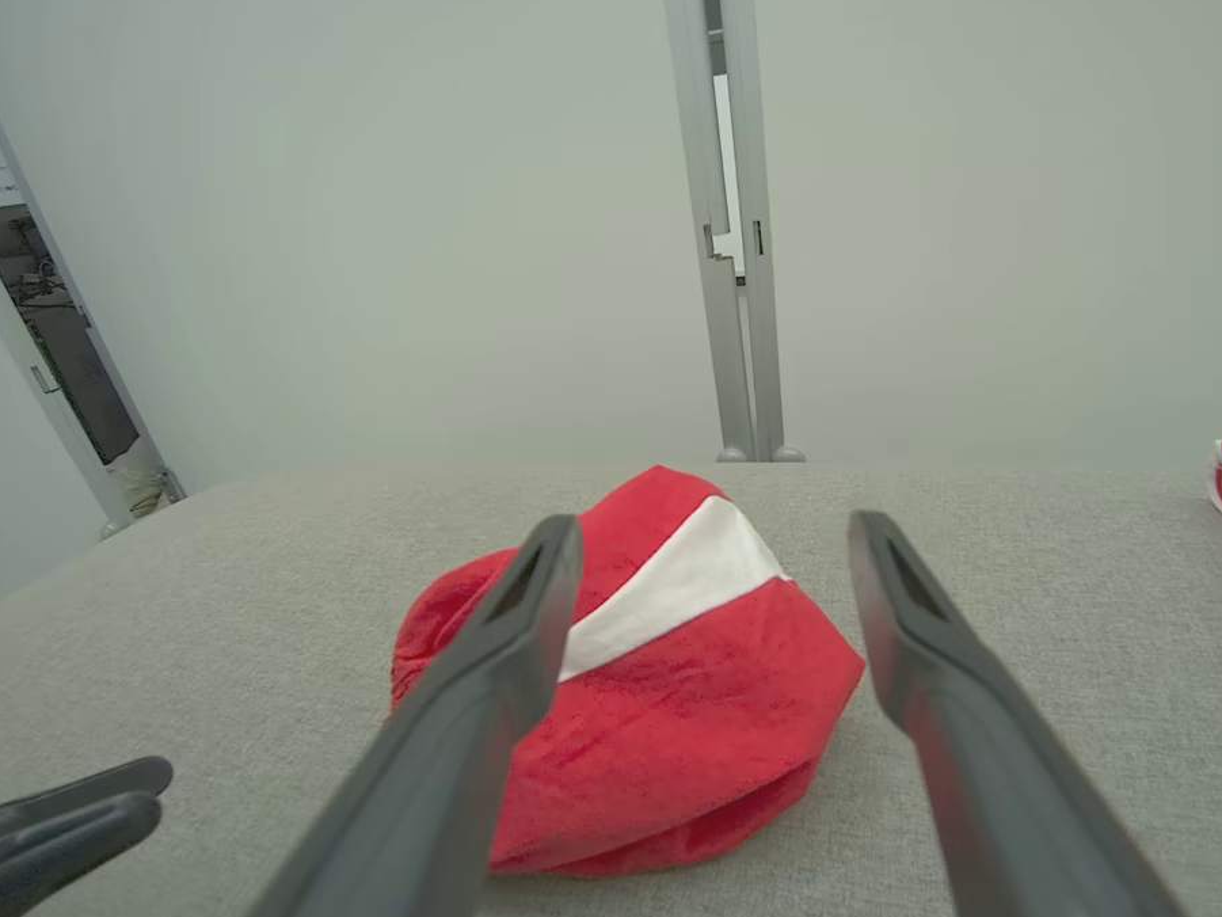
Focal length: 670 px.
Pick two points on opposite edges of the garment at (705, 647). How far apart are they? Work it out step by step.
Physical span: about 12.1 cm
Edge pixels: (643, 870), (743, 516)
Span in the image = sqrt((743 - 643)^2 + (870 - 516)^2) = 368 px
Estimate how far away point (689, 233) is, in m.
0.733
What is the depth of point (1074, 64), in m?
0.573
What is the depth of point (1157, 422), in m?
0.690
